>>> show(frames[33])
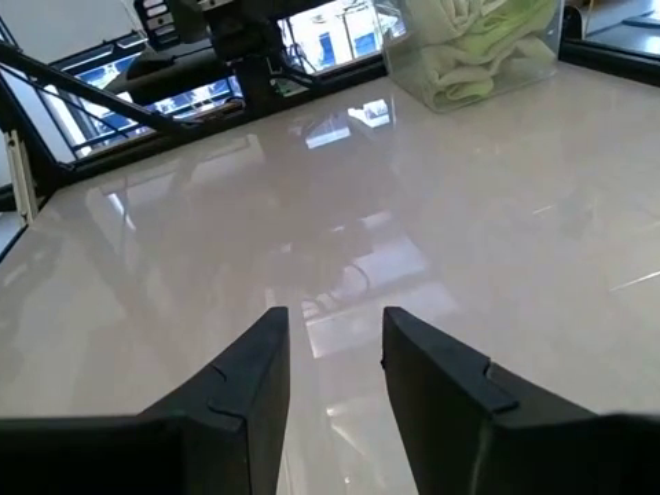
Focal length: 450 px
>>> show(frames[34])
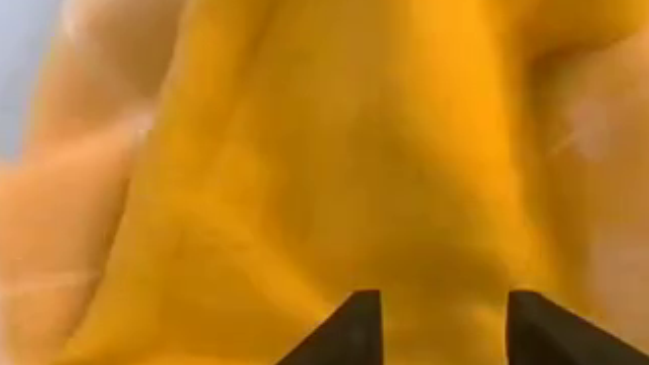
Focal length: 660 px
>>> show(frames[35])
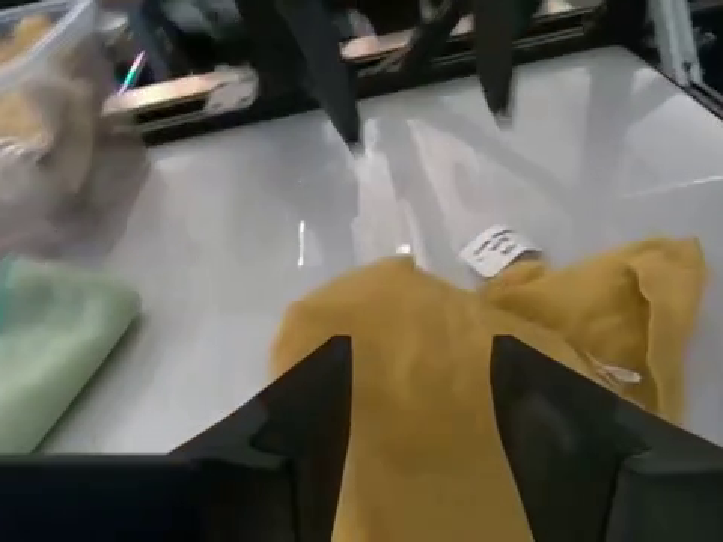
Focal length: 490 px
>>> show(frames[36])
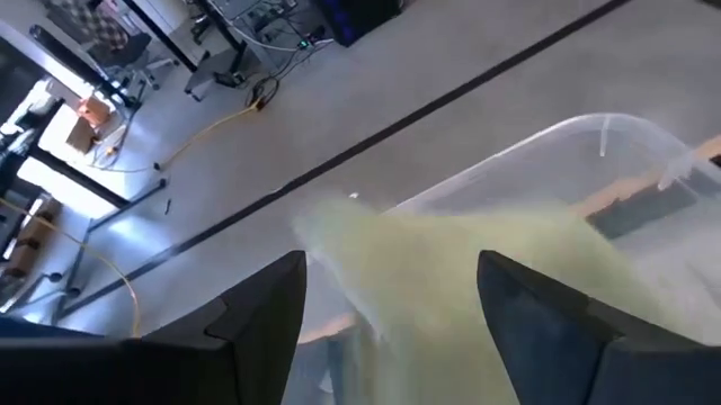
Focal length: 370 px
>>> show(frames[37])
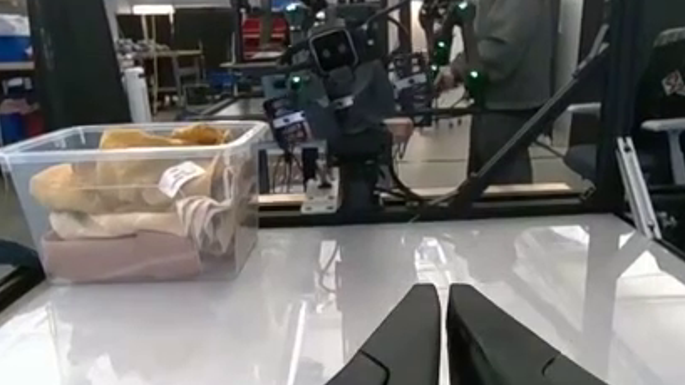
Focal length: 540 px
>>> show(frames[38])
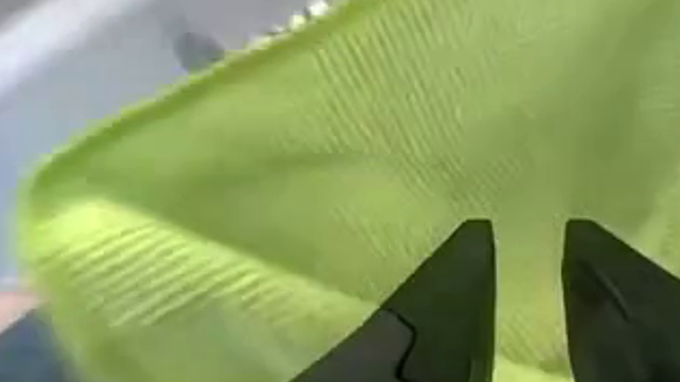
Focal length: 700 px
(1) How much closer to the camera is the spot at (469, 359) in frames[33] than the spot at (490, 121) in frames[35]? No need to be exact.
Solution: 37 cm
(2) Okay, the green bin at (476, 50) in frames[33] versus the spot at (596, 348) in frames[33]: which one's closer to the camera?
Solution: The spot at (596, 348) in frames[33]
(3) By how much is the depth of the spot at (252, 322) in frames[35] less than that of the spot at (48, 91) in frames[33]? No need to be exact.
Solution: 32 cm
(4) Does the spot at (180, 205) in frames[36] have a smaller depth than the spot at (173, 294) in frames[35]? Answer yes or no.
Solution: No
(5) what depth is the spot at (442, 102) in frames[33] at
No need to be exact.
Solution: 53 cm
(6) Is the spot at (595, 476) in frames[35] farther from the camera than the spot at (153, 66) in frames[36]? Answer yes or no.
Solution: No
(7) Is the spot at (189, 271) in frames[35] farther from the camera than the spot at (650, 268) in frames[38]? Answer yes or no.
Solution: Yes
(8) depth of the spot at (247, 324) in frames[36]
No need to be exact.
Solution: 6 cm
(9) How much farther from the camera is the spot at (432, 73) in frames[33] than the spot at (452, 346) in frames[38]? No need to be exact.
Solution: 44 cm
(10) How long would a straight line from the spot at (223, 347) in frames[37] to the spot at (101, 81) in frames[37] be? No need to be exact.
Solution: 363 cm
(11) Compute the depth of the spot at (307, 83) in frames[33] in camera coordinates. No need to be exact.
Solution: 72 cm
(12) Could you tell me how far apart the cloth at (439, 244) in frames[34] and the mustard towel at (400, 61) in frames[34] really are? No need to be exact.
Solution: 4 cm
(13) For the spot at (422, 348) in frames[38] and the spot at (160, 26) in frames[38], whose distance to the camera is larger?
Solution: The spot at (160, 26) in frames[38]
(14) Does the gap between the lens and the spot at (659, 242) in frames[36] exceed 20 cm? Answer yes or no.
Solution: Yes
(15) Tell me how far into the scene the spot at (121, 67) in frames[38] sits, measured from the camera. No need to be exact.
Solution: 30 cm
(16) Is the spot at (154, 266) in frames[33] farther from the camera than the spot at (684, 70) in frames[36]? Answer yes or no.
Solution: No
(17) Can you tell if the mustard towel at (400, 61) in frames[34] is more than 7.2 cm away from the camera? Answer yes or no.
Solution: Yes
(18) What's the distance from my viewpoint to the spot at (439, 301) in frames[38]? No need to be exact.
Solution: 8 cm
